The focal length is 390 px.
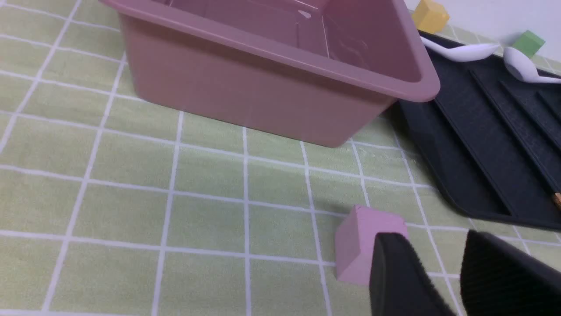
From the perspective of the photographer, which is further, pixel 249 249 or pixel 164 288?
pixel 249 249

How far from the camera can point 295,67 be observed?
0.224 metres

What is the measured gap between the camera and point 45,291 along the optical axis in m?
0.184

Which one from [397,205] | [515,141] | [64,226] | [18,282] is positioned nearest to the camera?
[18,282]

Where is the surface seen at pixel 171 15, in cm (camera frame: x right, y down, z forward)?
(-5.8, -7.7, 20.7)

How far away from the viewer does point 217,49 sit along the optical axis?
0.749ft

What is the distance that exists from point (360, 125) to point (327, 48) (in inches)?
6.75

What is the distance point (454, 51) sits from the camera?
1.668 ft

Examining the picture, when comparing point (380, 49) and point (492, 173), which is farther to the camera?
point (492, 173)

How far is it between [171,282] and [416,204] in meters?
0.196

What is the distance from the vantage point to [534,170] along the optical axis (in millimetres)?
399

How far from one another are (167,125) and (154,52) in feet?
0.187

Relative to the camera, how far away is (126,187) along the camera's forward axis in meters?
0.234

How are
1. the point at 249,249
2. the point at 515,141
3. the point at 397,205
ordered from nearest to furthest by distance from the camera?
the point at 249,249, the point at 397,205, the point at 515,141

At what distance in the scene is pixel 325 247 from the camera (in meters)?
0.254

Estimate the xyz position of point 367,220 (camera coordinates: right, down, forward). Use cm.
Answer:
(5.1, 3.4, 23.6)

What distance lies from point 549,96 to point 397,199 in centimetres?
38.8

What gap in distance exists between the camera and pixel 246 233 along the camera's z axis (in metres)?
0.241

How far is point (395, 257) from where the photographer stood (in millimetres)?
99

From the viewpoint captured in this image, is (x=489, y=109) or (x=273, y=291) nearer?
(x=273, y=291)

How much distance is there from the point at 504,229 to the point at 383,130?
0.129m

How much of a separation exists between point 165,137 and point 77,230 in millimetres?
86

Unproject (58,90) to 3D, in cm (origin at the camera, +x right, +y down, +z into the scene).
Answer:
(-15.0, -4.9, 26.6)
